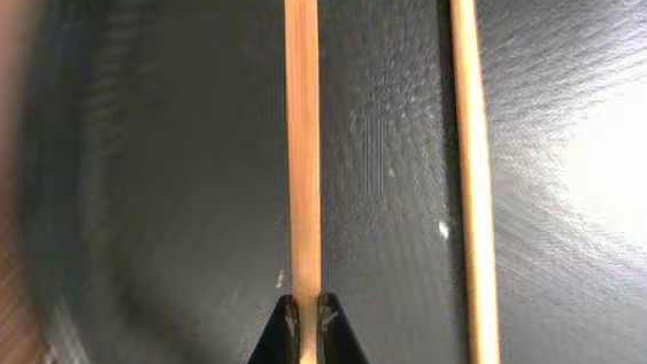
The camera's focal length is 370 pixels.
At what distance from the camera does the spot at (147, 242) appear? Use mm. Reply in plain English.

Relative to the camera, the spot at (147, 242) sits at a depth of 133 mm.

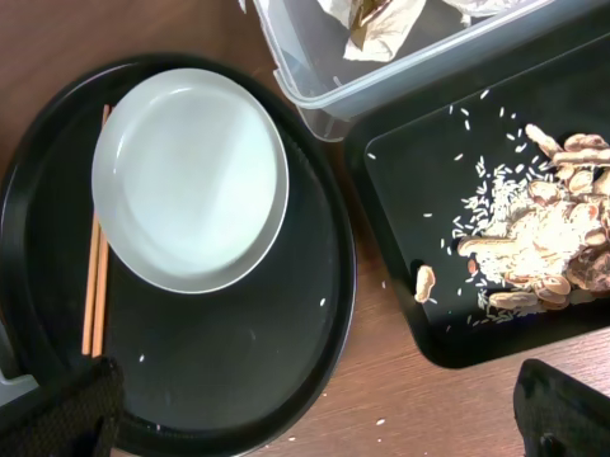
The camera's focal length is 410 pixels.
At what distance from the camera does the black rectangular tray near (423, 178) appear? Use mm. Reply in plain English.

Relative to the camera, the black rectangular tray near (423, 178) sits at a depth of 315 mm.

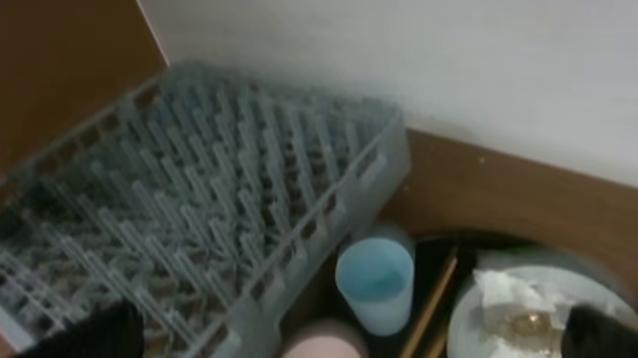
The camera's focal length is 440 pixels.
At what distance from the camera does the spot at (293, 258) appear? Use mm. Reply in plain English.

Relative to the camera, the spot at (293, 258) sits at a depth of 487 mm.

